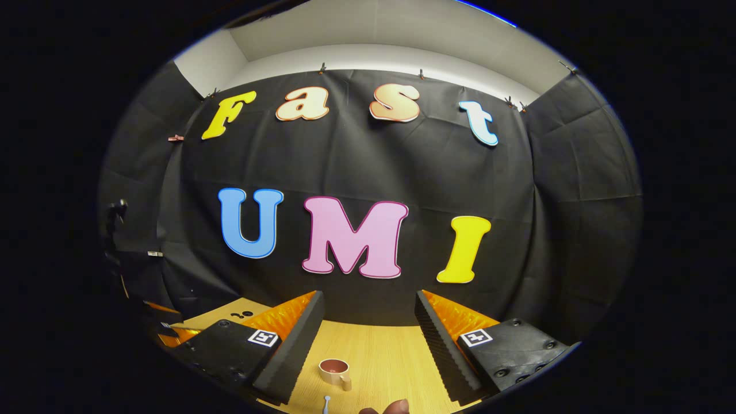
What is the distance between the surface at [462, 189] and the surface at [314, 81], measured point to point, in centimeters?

roughly 87.0 centimeters

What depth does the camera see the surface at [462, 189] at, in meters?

roughly 0.621 meters

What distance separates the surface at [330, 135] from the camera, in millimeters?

roughly 628 millimeters

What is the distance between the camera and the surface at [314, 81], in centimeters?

roughly 65.0 centimeters

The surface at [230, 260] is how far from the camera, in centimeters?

roughly 63.1 centimeters

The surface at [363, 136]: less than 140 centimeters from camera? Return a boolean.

true

